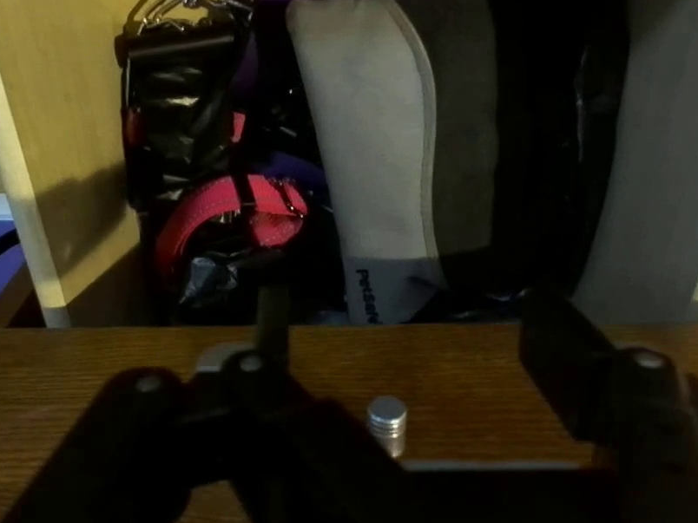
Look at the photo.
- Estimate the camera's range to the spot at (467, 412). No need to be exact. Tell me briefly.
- Approximately 23cm.
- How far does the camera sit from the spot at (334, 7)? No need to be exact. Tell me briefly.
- The spot at (334, 7) sits about 32cm away.
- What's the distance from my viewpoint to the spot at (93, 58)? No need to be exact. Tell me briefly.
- Roughly 33cm.
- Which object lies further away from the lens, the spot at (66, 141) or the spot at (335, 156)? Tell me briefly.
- It's the spot at (335, 156).
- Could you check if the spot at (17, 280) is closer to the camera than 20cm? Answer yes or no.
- No.
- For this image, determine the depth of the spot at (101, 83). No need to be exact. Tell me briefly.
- The depth is 34cm.
